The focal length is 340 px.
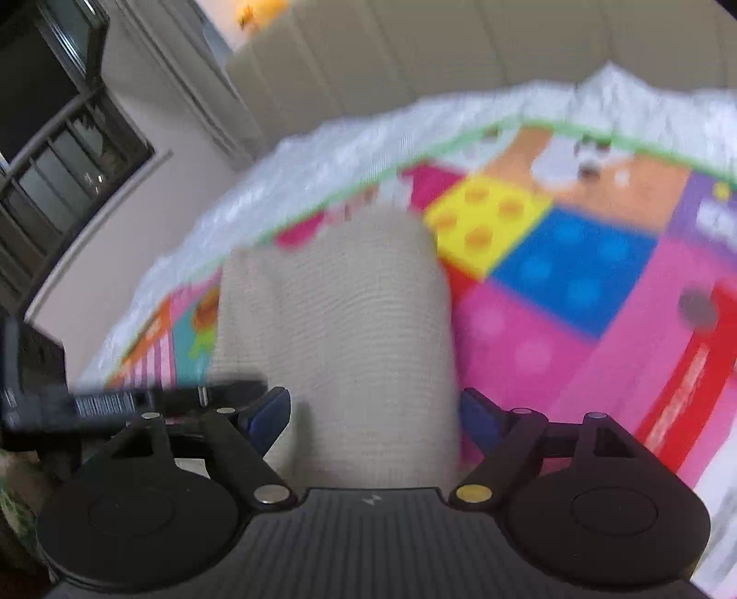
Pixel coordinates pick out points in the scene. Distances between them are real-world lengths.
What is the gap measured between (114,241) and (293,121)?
4.075 ft

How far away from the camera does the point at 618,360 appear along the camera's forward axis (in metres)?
0.148

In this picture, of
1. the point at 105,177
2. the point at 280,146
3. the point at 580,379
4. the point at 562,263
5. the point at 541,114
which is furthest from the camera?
the point at 105,177

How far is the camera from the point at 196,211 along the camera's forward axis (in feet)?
5.386

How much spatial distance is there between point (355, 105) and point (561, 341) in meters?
0.671

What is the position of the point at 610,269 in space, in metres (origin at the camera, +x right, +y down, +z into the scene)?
(0.147, -0.033, 0.183)

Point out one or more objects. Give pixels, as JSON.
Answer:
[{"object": "window", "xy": [60, 152]}]

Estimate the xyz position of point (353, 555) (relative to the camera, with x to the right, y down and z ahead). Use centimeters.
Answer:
(-0.3, 3.5, 4.5)

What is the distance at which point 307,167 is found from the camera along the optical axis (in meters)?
0.585

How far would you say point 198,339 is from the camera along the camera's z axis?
35.6cm

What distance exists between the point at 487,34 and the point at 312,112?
0.456 m

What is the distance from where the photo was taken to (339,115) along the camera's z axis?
0.682 meters

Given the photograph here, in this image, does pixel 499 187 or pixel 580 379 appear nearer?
pixel 580 379

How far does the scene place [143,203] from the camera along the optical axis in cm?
143.7

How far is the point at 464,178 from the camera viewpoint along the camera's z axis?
323 mm

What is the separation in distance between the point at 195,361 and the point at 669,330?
39.3 centimetres

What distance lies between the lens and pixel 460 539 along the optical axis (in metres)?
0.047

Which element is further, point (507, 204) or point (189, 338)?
point (189, 338)
